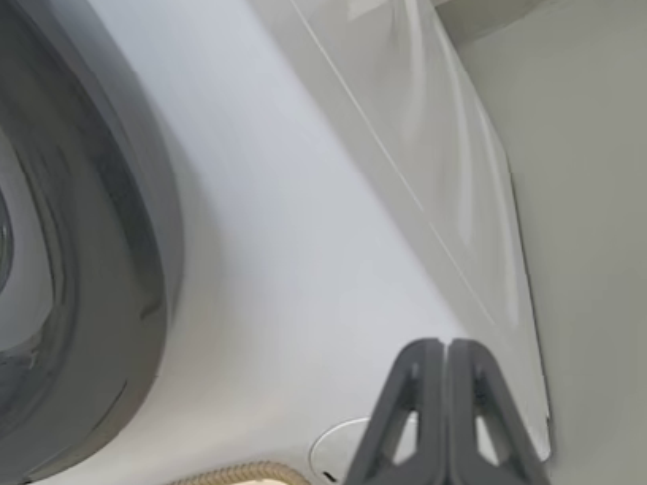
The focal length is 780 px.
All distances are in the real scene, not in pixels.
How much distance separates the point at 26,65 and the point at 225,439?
0.978ft

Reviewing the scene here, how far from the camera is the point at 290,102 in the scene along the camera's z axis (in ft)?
1.20

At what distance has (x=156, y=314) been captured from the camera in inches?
15.83

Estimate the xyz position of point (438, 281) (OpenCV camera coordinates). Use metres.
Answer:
(0.067, 0.023, 0.437)

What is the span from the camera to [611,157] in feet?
2.43

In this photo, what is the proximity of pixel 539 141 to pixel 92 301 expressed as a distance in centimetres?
57.1

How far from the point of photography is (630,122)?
29.86 inches

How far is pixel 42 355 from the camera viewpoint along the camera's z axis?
43.9 cm

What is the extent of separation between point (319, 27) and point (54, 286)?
0.19 metres

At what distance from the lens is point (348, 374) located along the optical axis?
48.0cm

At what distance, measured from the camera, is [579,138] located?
2.592 ft

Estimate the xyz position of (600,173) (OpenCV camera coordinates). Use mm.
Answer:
(273, -67, 731)

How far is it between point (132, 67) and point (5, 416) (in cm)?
23.3

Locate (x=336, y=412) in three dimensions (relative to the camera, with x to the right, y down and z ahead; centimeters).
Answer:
(1.1, 11.1, 50.5)

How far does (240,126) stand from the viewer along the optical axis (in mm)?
375

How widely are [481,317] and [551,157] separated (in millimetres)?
372

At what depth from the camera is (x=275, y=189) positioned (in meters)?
0.40
